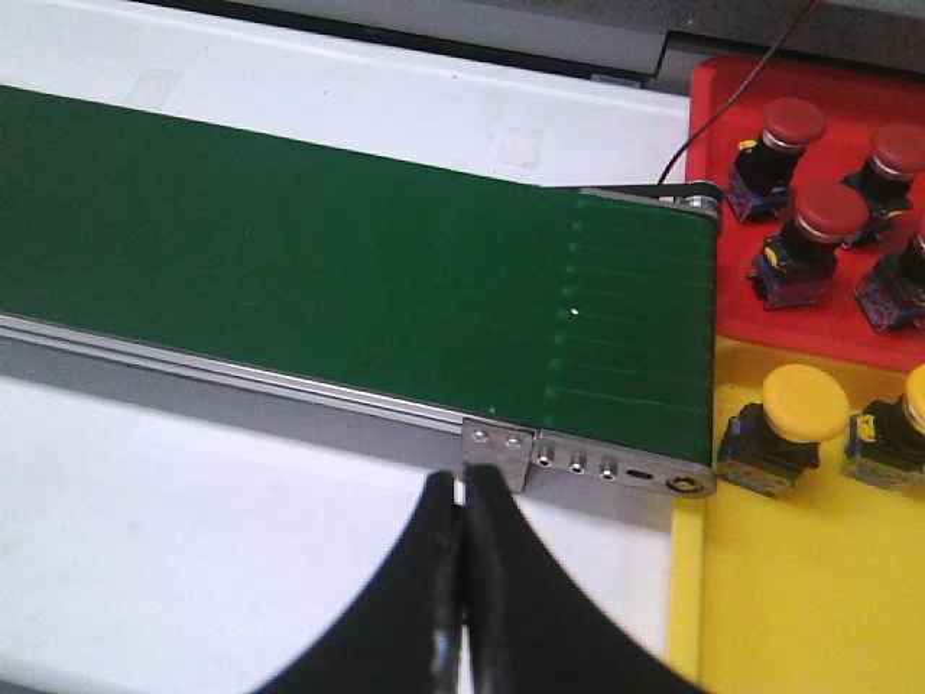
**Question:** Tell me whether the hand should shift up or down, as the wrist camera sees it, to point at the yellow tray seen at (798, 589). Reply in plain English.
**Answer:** The answer is down.

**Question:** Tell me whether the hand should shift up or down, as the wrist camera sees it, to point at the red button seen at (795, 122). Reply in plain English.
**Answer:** The answer is up.

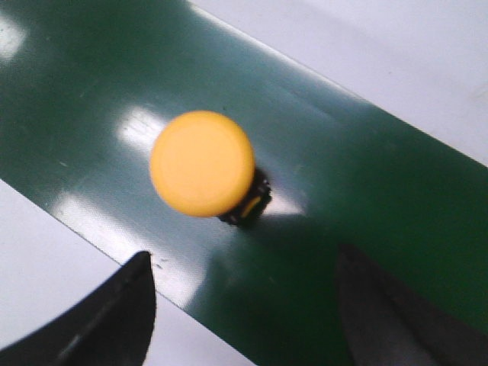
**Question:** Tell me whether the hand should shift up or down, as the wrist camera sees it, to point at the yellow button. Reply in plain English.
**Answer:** The answer is up.

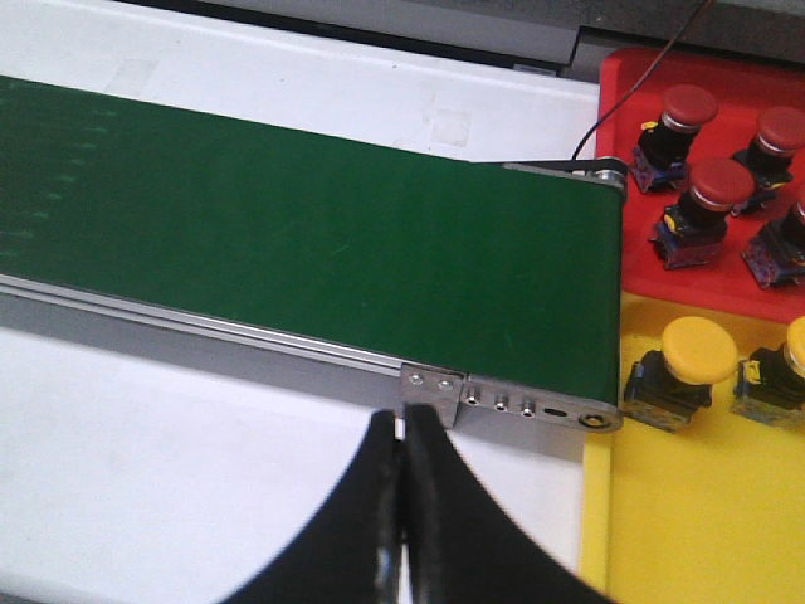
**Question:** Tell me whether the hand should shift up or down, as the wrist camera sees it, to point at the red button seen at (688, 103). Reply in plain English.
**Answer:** The answer is up.

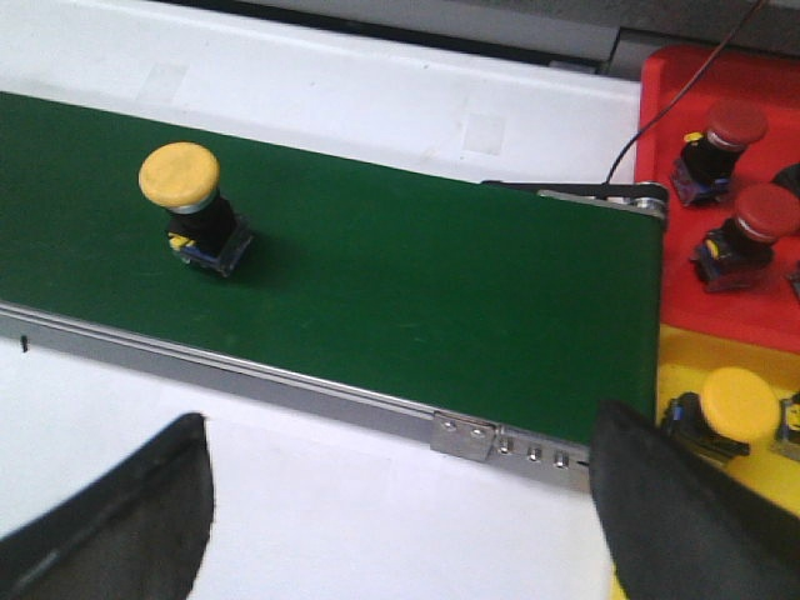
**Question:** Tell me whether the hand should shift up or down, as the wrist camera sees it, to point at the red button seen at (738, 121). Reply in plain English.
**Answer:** The answer is up.

